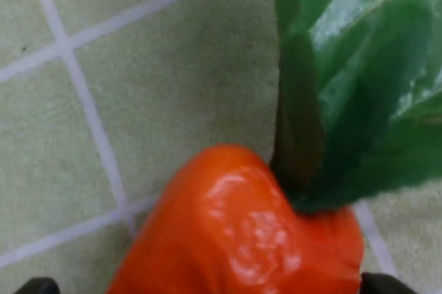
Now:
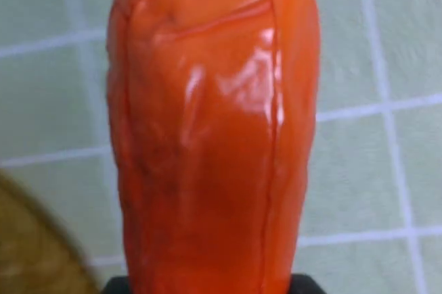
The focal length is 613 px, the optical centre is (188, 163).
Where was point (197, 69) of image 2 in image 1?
moved
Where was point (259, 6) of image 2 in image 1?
moved
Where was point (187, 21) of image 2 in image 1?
moved
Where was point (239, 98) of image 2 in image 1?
moved
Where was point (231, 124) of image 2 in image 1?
moved
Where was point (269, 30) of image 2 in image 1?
moved
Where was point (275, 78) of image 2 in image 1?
moved
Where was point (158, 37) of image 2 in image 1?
moved
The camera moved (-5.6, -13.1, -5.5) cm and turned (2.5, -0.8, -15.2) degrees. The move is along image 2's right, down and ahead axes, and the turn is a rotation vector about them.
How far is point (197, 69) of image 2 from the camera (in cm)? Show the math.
Match in image 1: it moved, so can't triangulate
Estimated depth ≈ 7.7 cm
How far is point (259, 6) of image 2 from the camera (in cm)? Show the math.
Match in image 1: it moved, so can't triangulate
Estimated depth ≈ 7.8 cm
